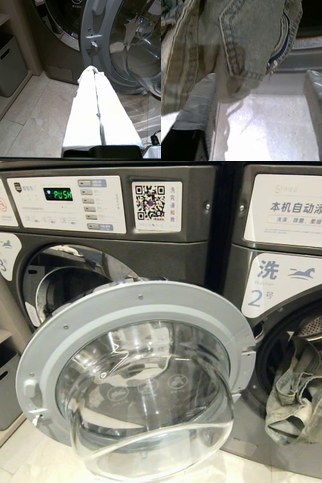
The photo places point x=253, y=134 at a depth of 24.5 inches.
From the lens, point x=299, y=130 is about 25.1 inches away.
The camera sees point x=247, y=57 at a depth of 7.6 inches.
The actual distance between point x=232, y=27 and point x=253, y=134 is close to 19.4 inches.
